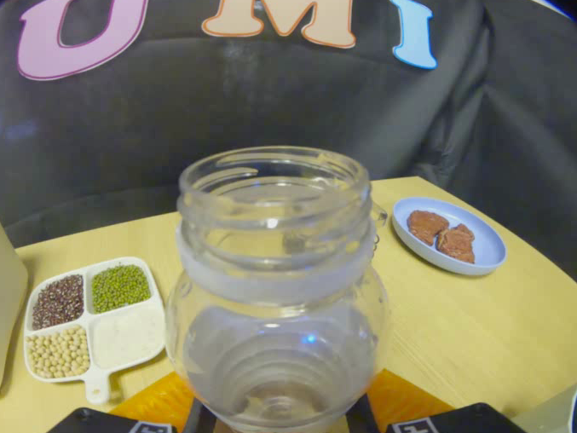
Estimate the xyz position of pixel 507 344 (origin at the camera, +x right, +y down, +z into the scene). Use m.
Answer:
(0.257, 0.156, 0.213)

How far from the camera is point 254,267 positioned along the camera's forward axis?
62 mm

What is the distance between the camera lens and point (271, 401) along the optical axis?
6.5 centimetres

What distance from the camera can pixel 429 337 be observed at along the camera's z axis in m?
0.23

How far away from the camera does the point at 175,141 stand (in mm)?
466

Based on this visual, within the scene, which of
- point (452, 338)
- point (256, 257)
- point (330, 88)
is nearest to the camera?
point (256, 257)

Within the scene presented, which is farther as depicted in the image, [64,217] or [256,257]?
[64,217]

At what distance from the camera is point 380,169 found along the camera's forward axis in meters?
0.69

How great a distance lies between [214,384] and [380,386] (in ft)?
0.23

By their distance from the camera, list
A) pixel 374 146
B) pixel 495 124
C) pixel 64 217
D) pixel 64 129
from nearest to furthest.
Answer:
pixel 64 129 < pixel 64 217 < pixel 374 146 < pixel 495 124

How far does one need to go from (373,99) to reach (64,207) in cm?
71.4

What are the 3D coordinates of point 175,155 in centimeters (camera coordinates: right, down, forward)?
(-20.5, -13.4, 47.8)

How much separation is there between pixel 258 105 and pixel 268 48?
0.463ft

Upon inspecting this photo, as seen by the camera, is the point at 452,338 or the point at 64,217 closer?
the point at 452,338

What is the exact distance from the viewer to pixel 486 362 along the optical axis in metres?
0.20

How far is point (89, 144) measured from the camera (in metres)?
0.39

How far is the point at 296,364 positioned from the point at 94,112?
1.718 feet

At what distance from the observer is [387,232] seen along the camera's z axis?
412 mm

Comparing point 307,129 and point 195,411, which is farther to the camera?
point 307,129

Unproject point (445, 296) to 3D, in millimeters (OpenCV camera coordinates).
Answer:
(194, 105, 291)

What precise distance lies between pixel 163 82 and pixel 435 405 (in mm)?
558

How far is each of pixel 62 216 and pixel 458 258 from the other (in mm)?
681

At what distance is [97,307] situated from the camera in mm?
205
